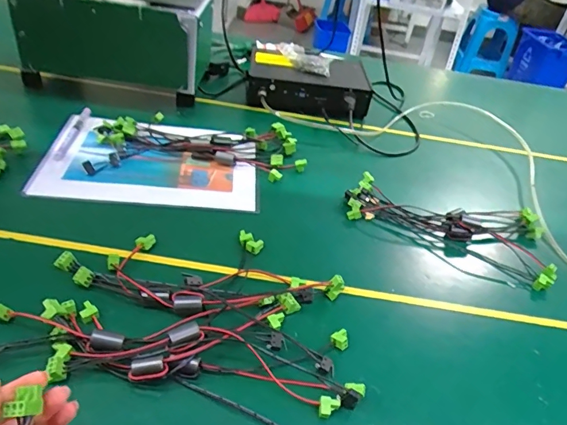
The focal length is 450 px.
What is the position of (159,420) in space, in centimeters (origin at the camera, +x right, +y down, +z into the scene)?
(-10.5, 17.7, 38.0)

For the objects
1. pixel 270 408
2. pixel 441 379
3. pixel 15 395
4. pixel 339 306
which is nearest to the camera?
pixel 15 395

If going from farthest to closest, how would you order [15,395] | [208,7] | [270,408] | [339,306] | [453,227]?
[208,7] → [453,227] → [339,306] → [270,408] → [15,395]

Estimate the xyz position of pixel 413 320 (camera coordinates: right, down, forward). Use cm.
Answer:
(15.0, 12.4, 51.5)

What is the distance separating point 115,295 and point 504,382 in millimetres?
413

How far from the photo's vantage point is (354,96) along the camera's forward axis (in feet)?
3.010

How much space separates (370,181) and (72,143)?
0.490m

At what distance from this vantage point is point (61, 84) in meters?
0.857

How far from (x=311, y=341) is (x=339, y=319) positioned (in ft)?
0.153

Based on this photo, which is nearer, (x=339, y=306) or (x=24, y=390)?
(x=24, y=390)

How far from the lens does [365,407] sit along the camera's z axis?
1.358 ft

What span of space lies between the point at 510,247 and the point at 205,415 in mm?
482

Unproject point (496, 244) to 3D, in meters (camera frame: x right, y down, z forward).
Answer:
(0.304, 0.046, 0.641)

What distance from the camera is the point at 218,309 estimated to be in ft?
1.540

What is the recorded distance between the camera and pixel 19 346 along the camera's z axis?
0.408m

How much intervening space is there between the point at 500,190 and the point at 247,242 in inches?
20.22

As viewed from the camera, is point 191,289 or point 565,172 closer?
point 191,289

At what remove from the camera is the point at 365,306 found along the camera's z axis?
0.521 m

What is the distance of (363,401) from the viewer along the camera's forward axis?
418 mm

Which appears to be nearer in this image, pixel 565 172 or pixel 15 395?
pixel 15 395

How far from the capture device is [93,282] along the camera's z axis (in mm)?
479

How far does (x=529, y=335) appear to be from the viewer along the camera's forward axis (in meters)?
0.520

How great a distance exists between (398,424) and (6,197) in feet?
1.824
